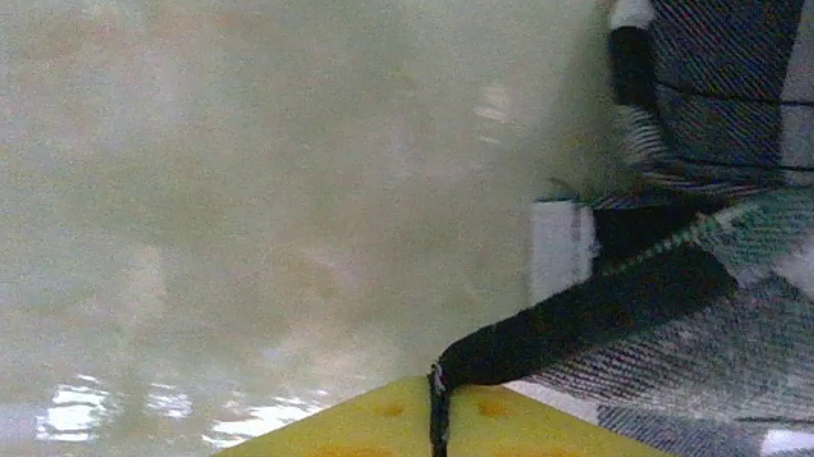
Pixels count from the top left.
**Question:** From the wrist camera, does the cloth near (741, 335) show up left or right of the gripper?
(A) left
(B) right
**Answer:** B

